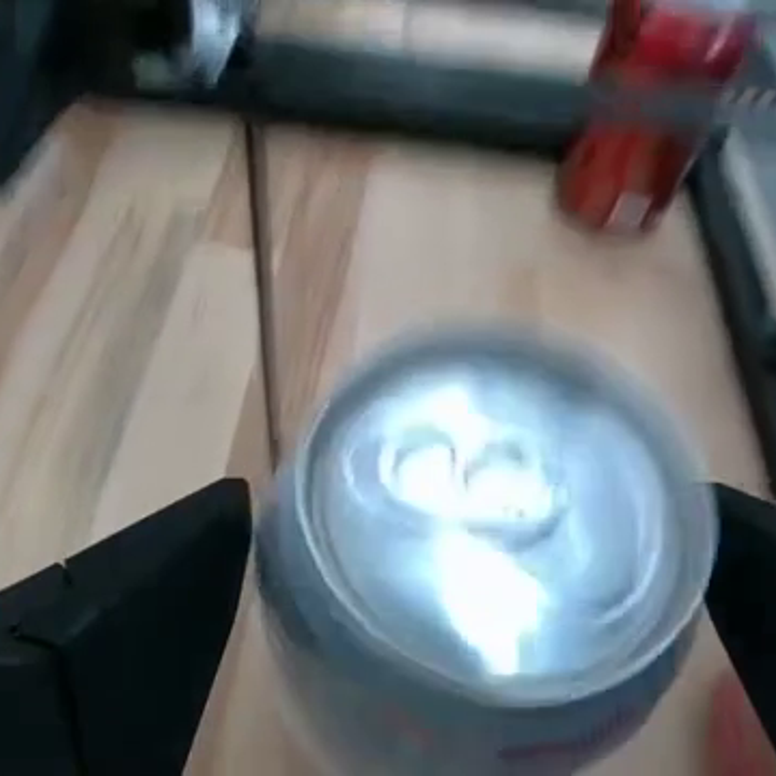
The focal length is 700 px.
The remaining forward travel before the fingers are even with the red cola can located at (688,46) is 0.24 metres.
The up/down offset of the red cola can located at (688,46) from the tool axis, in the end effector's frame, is 0.09 metres up.
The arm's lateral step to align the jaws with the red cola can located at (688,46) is 0.11 metres right.
